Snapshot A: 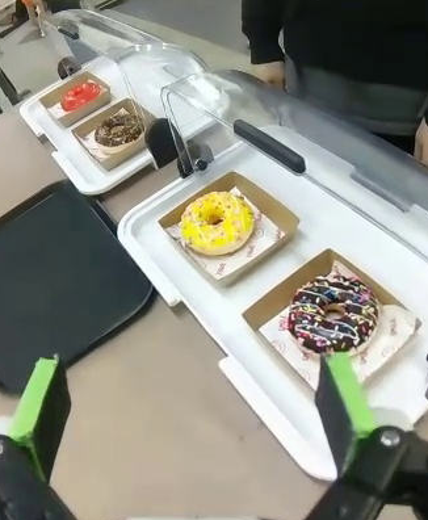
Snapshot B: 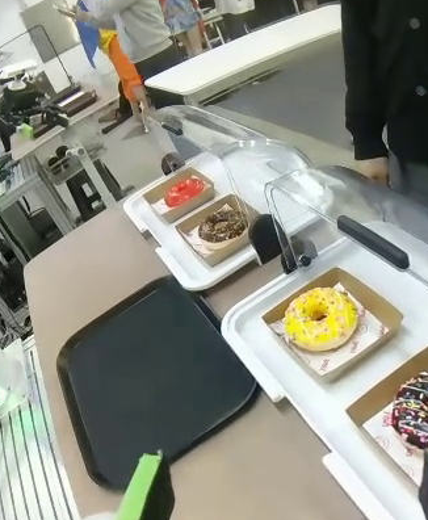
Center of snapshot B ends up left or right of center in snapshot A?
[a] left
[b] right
a
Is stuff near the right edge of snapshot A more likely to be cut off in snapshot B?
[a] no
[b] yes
b
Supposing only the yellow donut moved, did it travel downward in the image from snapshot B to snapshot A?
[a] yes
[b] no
b
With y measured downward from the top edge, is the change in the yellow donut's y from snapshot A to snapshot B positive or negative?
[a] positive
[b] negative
a
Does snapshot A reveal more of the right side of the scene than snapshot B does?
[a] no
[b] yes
b
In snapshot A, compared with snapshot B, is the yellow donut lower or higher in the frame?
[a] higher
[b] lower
a
